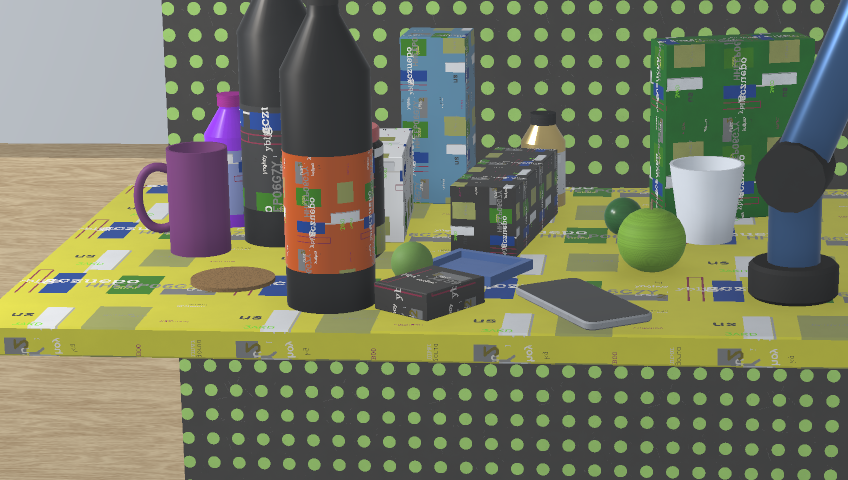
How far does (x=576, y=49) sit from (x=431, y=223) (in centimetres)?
49.2

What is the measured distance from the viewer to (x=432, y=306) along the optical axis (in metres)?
1.98

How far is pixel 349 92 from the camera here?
1.96 m

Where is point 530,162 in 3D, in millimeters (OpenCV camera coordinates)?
(118, -86, 2305)

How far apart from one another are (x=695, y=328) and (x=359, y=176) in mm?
350

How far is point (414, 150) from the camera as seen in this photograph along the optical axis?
2439 mm

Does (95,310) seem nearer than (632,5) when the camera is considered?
Yes

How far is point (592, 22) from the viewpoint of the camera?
273.2 cm

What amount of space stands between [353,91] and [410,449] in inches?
41.03

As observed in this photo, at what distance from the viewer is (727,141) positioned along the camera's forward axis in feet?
7.63

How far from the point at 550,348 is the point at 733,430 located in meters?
0.98

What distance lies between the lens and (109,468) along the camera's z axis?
12.490 feet

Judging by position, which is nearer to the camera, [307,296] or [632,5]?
[307,296]

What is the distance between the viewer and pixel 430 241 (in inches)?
89.58

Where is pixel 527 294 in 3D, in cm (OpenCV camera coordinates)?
(10.2, 5.4, 203.4)

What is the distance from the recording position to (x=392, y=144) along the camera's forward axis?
7.603ft

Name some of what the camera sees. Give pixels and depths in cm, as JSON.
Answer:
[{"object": "bottle", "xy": [327, 167], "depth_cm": 196.9}, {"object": "tray", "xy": [484, 264], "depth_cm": 216.3}]

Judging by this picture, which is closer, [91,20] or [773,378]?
[773,378]
